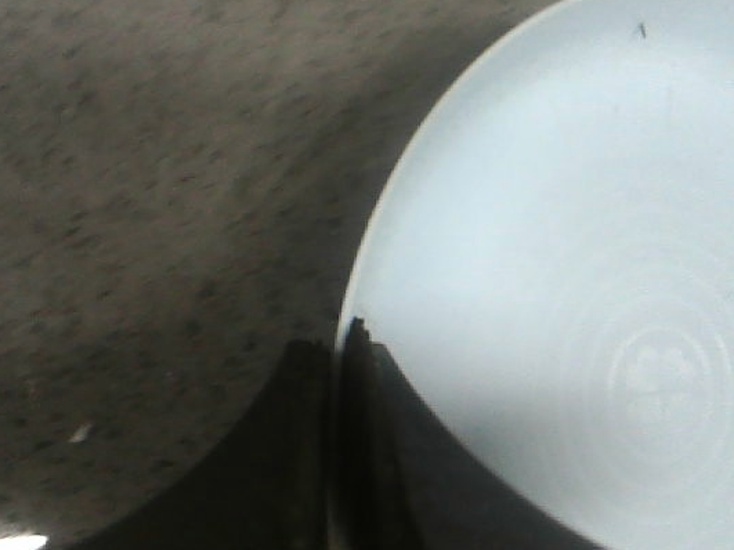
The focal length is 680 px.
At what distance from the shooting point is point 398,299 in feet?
0.51

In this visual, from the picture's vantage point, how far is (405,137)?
0.633 ft

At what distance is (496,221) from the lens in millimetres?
165

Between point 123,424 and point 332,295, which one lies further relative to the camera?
point 332,295

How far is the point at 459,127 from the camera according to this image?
16.0 cm

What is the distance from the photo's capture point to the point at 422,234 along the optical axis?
0.515ft

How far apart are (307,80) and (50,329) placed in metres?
0.09

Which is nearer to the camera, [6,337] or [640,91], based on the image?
[6,337]

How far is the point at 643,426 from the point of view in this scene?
180 mm

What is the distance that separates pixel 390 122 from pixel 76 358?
10.3 cm

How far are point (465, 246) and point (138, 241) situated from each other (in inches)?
3.15

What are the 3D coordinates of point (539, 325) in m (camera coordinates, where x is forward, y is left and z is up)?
(0.170, -0.042, -0.012)

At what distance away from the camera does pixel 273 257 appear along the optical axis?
17.6cm

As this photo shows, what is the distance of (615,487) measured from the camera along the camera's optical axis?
0.18 metres

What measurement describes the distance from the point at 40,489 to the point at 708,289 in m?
0.17

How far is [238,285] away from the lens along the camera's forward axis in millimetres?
173

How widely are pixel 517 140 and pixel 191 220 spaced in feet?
0.28

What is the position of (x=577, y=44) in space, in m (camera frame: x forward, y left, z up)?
(0.165, -0.051, 0.056)

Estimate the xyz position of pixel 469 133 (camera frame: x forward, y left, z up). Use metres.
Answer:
(0.161, -0.024, 0.034)

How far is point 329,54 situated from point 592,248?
8.8 cm
